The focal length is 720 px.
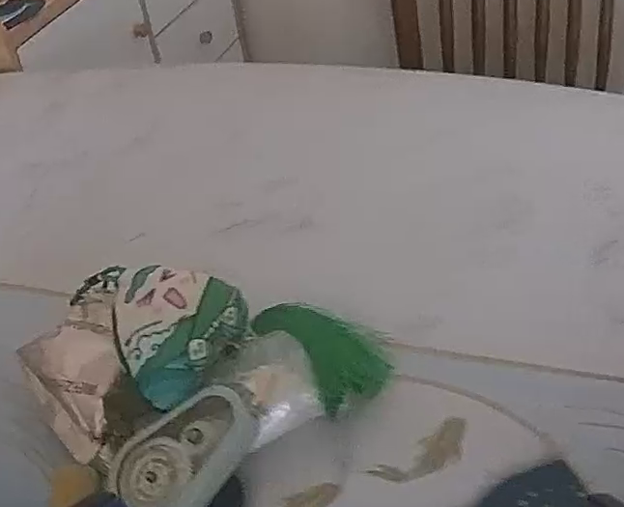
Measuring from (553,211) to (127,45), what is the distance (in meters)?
0.770

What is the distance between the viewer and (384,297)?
1.328 ft

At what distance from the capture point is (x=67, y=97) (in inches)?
26.92

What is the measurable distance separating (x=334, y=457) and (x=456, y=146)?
267 millimetres

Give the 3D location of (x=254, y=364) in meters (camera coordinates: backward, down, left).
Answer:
(-0.343, 0.053, 0.028)

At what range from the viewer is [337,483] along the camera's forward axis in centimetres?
31.9

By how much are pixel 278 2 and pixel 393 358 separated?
1.085 m

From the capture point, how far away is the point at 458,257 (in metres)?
0.422

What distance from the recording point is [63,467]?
34.8 cm

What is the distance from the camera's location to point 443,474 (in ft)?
1.028

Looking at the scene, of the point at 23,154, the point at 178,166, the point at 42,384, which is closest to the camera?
the point at 42,384

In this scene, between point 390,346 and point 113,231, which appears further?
point 113,231

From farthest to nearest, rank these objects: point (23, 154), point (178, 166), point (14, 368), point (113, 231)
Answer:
1. point (23, 154)
2. point (178, 166)
3. point (113, 231)
4. point (14, 368)

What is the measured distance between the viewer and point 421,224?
1.476 feet

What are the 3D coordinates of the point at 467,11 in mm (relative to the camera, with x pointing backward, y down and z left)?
(-1138, -410, -252)

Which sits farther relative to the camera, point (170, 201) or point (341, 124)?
point (341, 124)

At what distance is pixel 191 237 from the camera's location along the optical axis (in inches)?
18.73

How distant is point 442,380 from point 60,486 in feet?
0.648

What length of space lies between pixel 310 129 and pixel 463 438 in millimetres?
300

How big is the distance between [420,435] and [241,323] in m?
0.107

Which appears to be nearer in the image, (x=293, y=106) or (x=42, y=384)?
(x=42, y=384)

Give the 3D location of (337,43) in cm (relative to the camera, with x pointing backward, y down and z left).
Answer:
(-133.0, -40.0, -4.5)

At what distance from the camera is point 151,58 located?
1.077 meters
